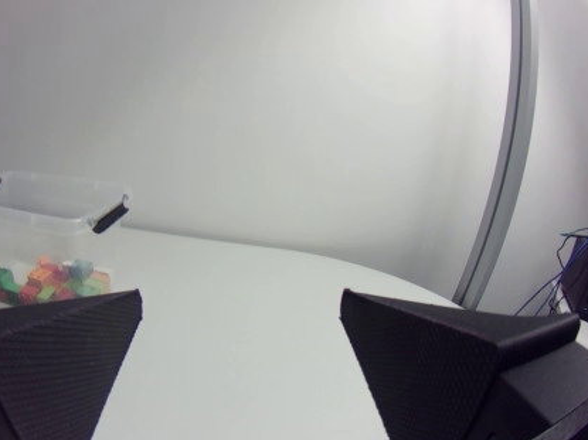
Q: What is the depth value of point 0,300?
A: ~34.1 cm.
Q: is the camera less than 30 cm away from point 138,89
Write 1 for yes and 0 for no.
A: 0
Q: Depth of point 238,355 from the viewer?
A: ~41.4 cm.
